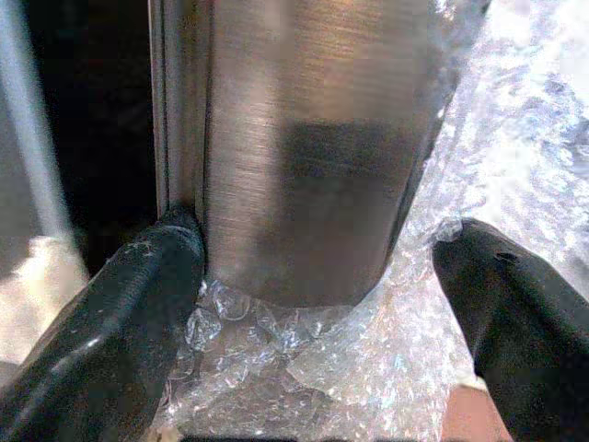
Camera-to-spot at pixel x=59, y=321 range?
Approximately 2.4 inches.
Distance of the spot at pixel x=327, y=30 from the lens?
Approximately 2.6 inches.
Let me know the depth of the spot at pixel x=160, y=373.
Approximately 2.9 inches.
Is it more than 2 inches from the camera to the spot at pixel x=563, y=21? Return a boolean.
True
Let me know how far beyond the spot at pixel x=173, y=357 the spot at pixel x=559, y=242 sits along the viewing direction.
Approximately 1.2 inches.
